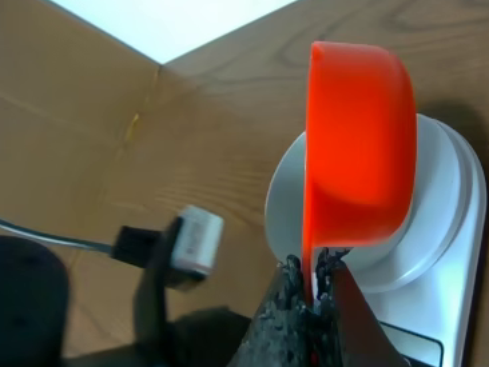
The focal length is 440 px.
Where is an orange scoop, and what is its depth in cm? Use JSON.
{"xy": [360, 146], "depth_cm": 9.1}
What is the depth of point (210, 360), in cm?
20.9
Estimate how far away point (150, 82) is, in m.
1.03
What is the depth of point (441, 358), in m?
0.26
